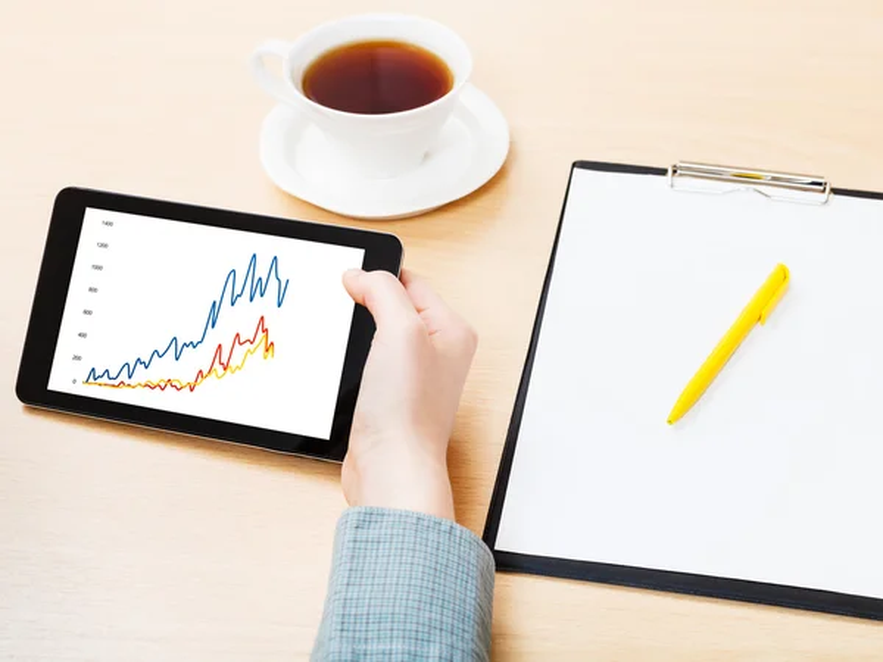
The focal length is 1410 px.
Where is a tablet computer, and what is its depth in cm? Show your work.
Position in the image: (202, 321)
Edges: (34, 297), (370, 344)
Apparent size = sqrt((370 - 34)**2 + (344 - 297)**2) = 339 px
Real size ~ 21.1 cm
Depth = focal length * real size / apparent size = 1410 * 21.1 / 339 = 87.8 cm
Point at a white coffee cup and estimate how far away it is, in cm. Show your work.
Position in the image: (368, 131)
Edges: (250, 63), (451, 111)
Apparent size = sqrt((451 - 250)**2 + (111 - 63)**2) = 207 px
Real size ~ 13.6 cm
Depth = focal length * real size / apparent size = 1410 * 13.6 / 207 = 92.6 cm
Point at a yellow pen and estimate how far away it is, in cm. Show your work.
Position in the image: (733, 340)
Edges: (668, 424), (786, 267)
Apparent size = sqrt((786 - 668)**2 + (424 - 267)**2) = 196 px
Real size ~ 12.1 cm
Depth = focal length * real size / apparent size = 1410 * 12.1 / 196 = 87.0 cm
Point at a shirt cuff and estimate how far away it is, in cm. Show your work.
Position in the image: (406, 589)
Edges: (328, 586), (492, 593)
Apparent size = sqrt((492 - 328)**2 + (593 - 586)**2) = 164 px
Real size ~ 9.0 cm
Depth = focal length * real size / apparent size = 1410 * 9.0 / 164 = 77.4 cm
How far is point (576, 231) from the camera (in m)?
0.94
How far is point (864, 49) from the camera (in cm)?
104.2
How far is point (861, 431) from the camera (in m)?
0.83
